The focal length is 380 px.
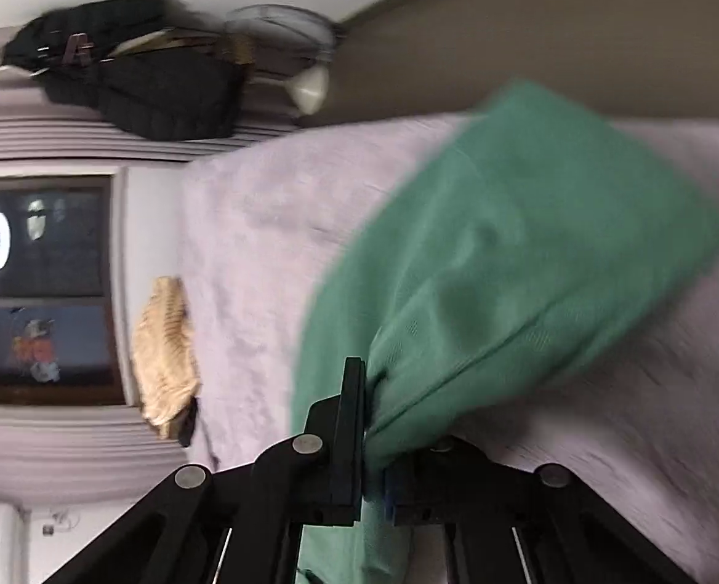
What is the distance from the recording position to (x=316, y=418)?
0.09 m

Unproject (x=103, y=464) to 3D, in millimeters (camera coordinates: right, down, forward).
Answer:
(-1547, 1062, 1724)

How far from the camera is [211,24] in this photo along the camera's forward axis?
51.20 inches

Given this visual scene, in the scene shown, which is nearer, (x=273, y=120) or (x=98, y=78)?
(x=98, y=78)

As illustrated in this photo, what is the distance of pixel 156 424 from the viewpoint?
1142 millimetres

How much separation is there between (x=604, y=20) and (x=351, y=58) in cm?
114.5

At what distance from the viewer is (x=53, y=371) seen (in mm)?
1712

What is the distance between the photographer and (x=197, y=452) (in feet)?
3.69

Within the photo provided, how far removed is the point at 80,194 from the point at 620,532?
6.985 ft

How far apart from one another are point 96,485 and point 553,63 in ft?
9.75

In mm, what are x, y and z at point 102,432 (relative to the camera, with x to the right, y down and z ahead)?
(-1467, 821, 1690)

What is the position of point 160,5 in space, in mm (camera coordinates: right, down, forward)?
(-805, -1121, 1021)

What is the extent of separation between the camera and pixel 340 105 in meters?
1.50

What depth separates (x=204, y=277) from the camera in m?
0.79

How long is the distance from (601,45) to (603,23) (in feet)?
0.20

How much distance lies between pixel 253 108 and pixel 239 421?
5.037 ft

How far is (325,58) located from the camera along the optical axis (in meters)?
1.60

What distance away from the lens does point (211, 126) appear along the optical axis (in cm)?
138.3

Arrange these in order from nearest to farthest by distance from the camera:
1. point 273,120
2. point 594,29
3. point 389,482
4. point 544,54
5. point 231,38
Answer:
point 389,482, point 594,29, point 544,54, point 231,38, point 273,120

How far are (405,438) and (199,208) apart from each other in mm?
778

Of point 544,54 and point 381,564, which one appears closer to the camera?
point 381,564

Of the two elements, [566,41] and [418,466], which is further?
[566,41]

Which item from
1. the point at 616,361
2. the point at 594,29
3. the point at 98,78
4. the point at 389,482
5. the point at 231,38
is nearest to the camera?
the point at 389,482
